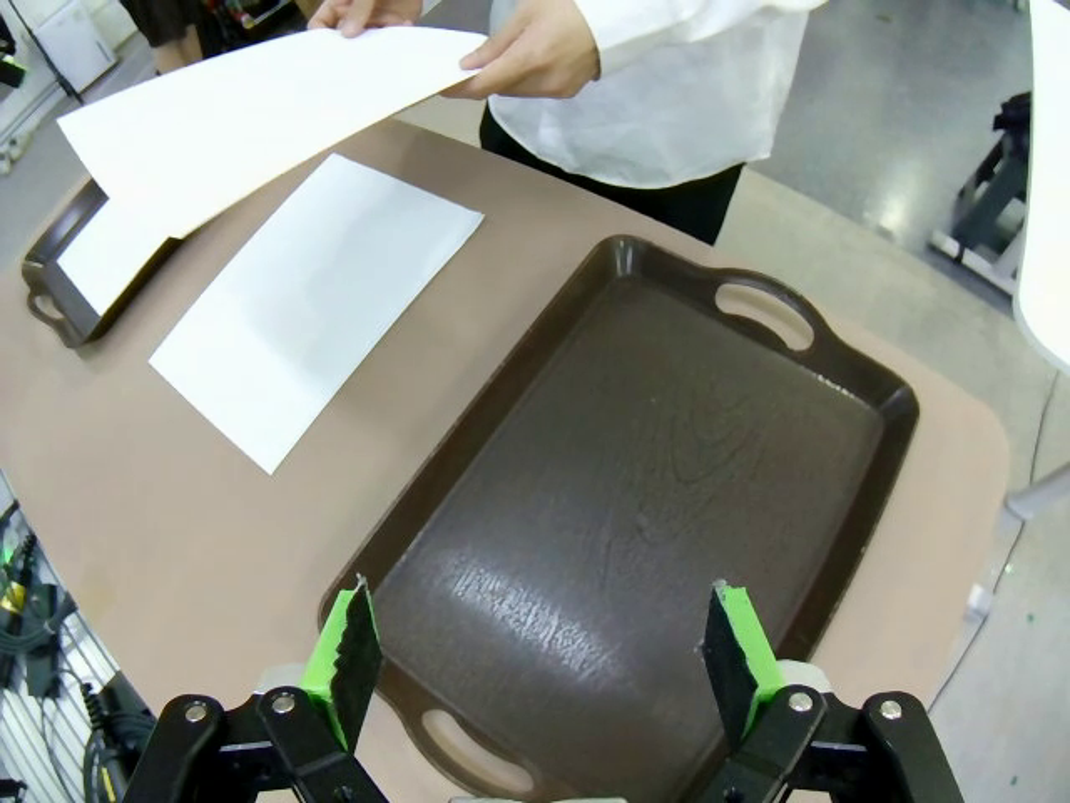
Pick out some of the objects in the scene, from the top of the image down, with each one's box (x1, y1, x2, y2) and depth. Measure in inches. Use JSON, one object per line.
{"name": "dark brown serving tray", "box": [22, 179, 181, 348], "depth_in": 22.7}
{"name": "dark brown serving tray", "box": [321, 238, 918, 803], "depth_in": 16.9}

